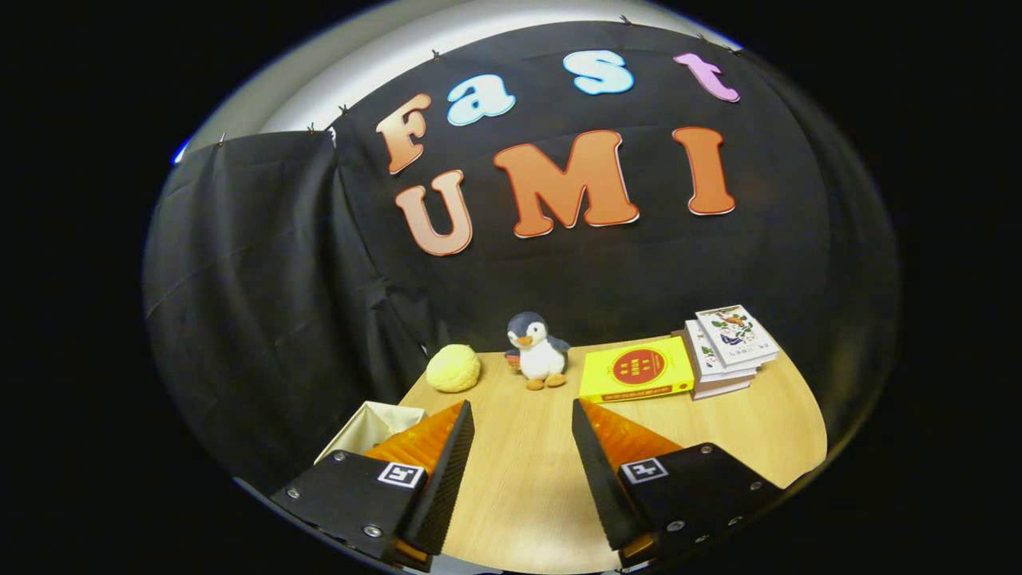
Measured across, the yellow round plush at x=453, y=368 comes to 16.0 centimetres.
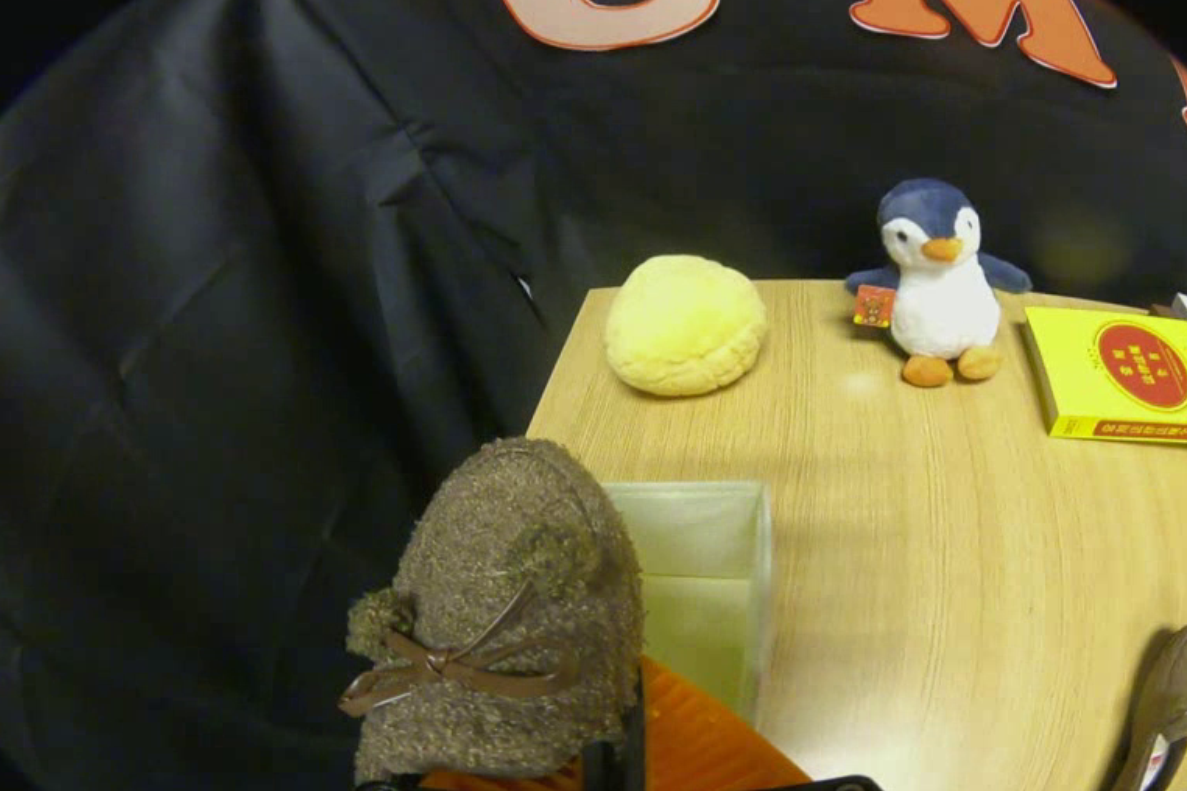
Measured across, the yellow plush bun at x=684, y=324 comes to 15.5 centimetres.
